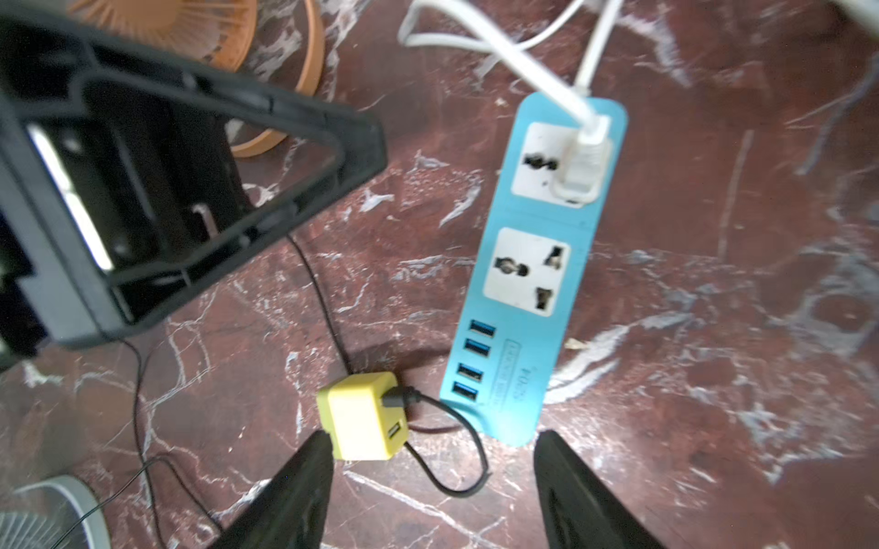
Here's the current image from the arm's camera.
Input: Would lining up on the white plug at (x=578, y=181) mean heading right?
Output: Yep.
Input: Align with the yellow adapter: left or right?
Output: Left.
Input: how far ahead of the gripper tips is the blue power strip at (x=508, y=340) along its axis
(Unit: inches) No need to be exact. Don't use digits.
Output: Two inches.
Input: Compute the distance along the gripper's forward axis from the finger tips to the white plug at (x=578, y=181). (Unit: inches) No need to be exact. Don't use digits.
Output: Three inches.
